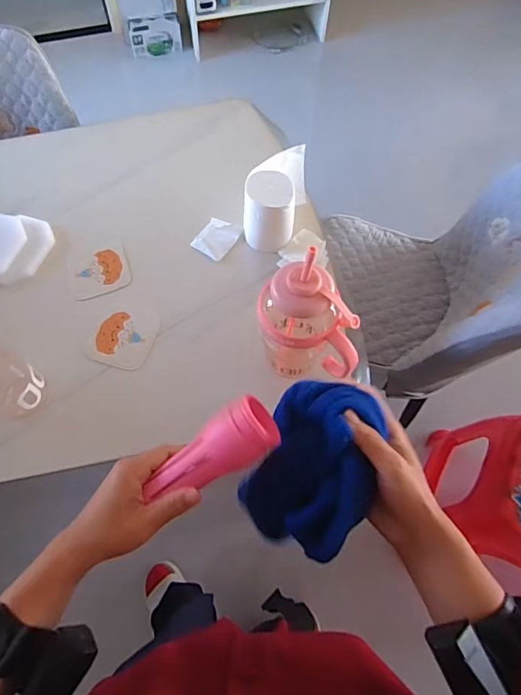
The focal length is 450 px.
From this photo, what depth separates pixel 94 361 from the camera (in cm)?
72.8

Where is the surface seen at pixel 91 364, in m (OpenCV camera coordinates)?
(-0.282, 0.027, 0.726)

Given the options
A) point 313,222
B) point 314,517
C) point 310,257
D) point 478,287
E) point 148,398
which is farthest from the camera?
point 478,287

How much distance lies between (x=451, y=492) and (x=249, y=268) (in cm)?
73.4

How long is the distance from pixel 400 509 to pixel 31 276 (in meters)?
0.714

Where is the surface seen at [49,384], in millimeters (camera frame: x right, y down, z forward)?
(-342, 59, 704)

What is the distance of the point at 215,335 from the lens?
0.779 m

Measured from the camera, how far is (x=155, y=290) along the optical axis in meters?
0.784

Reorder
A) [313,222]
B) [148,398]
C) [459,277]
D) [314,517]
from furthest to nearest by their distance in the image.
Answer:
1. [459,277]
2. [313,222]
3. [148,398]
4. [314,517]

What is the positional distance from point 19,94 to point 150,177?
445 millimetres

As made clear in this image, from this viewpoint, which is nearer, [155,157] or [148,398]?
[148,398]

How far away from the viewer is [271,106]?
2386 mm

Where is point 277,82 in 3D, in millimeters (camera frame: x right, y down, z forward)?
(94, -1450, 2303)

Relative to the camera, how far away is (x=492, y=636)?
36.2 centimetres

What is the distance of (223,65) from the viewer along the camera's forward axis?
2170 mm

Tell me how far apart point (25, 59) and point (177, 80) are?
148.5 centimetres

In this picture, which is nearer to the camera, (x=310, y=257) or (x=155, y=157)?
(x=310, y=257)

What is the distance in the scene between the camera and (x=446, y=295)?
3.704ft

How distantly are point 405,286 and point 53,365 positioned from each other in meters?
0.812

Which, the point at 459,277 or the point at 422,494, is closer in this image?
the point at 422,494

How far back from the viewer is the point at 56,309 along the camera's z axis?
762 millimetres

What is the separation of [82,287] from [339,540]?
1.992 feet

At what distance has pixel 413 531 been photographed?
38.7cm
